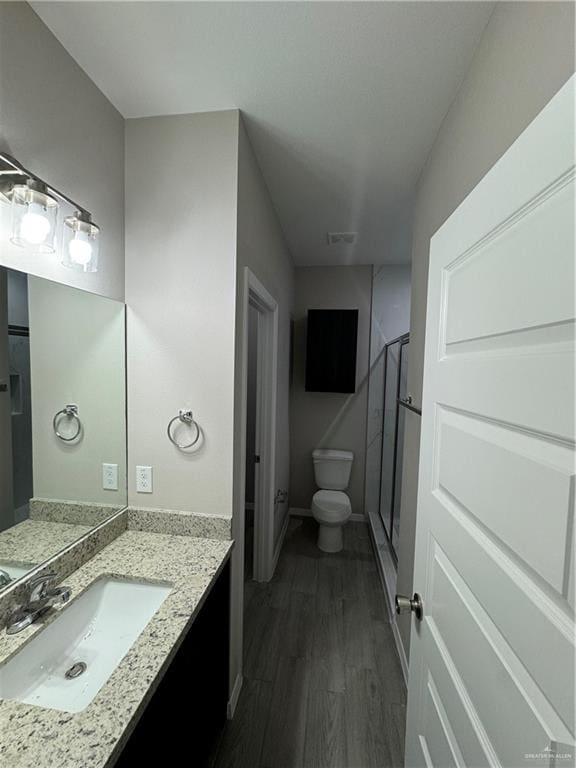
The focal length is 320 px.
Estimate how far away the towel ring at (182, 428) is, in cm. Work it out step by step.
Edge pixels: (184, 410), (184, 452)
Real size ~ 18.3 cm
Apparent size = 452 - 410 = 42 px
Depth = focal length * real size / apparent size = 320 * 18.3 / 42 = 139.4 cm
